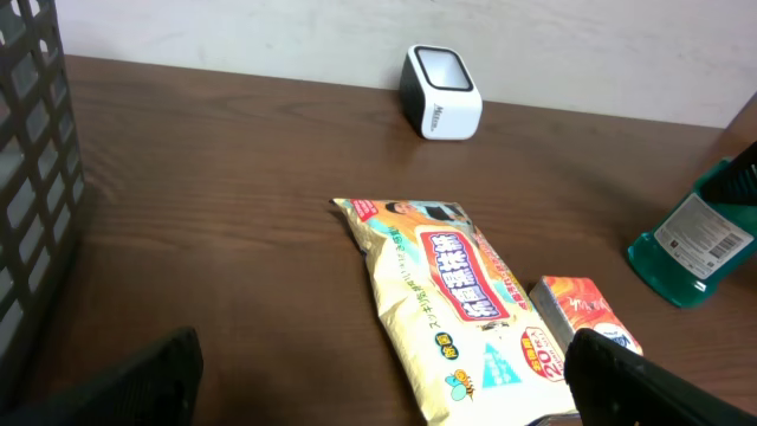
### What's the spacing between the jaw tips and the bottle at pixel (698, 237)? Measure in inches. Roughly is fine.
The fingertips are 14 inches from the bottle at pixel (698, 237).

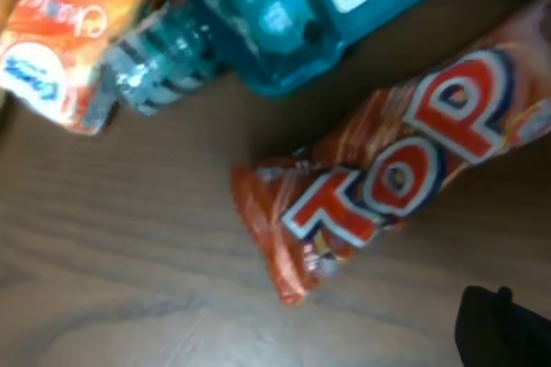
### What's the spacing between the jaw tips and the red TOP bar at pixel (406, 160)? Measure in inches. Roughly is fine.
The fingertips are 4 inches from the red TOP bar at pixel (406, 160).

